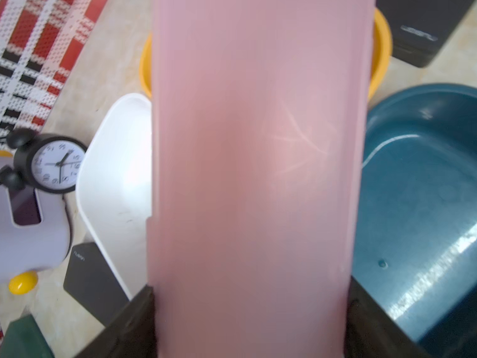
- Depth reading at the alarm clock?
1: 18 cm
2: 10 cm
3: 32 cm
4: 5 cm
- 3: 32 cm
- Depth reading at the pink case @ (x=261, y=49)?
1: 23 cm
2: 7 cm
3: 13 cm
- 2: 7 cm
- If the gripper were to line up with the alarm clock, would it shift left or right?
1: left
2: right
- 1: left
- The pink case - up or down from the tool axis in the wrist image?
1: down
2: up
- 2: up
